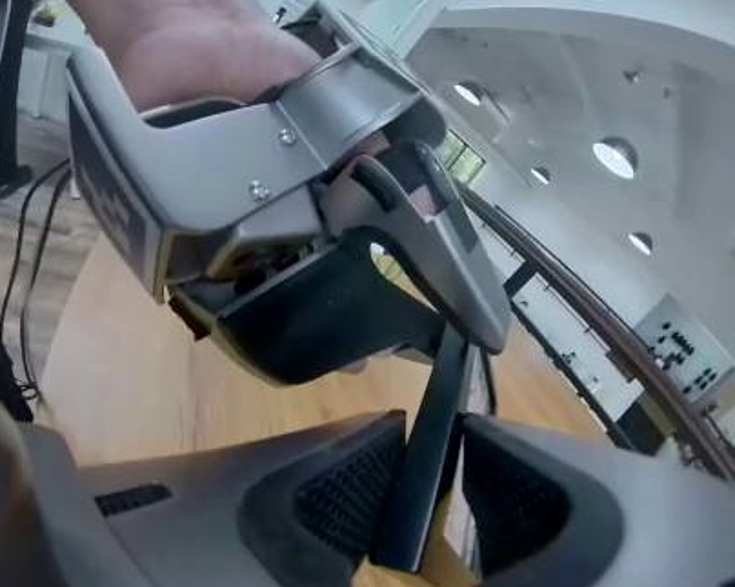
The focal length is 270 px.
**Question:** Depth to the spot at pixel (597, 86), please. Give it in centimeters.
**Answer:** Looks like 219.5 cm.

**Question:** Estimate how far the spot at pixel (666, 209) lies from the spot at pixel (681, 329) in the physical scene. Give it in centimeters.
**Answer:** About 254.7 cm, straight-line.

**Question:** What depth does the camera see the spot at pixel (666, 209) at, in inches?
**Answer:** Roughly 108.2 in from the viewpoint.

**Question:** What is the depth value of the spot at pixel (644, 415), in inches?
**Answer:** The camera is 115.8 in from the spot at pixel (644, 415).

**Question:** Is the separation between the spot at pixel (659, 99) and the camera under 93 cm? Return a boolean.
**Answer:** false

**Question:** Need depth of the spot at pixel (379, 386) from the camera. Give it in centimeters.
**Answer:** 35.1 cm from the camera.

